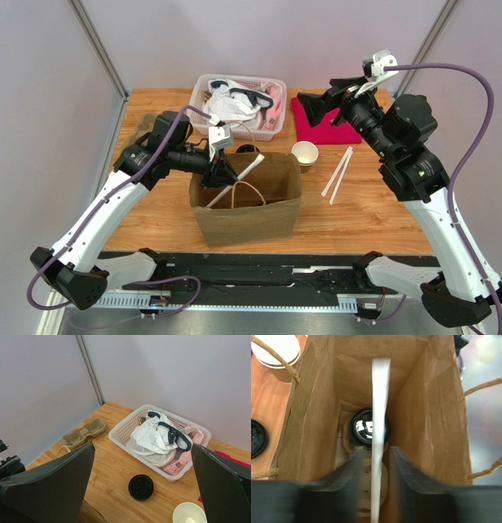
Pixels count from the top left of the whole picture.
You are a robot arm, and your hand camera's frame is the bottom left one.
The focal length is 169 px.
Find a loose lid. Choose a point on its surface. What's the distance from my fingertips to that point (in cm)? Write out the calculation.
Where the fingertips would meet: pixel (142, 447), depth ≈ 14.9 cm
Loose lid: pixel (141, 487), depth ≈ 61.0 cm
Forward = object depth - fingertip depth = 61.0 - 14.9 = 46.1 cm
Right of the fingertips ≈ -0.5 cm
Down from the fingertips ≈ 19.6 cm
Total distance = √(forward² + right² + down²) = √(46.1² + (-0.5)² + 19.6²) = 50.1 cm
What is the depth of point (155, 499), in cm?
59.3
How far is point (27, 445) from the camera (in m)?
0.788
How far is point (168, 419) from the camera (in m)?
0.725
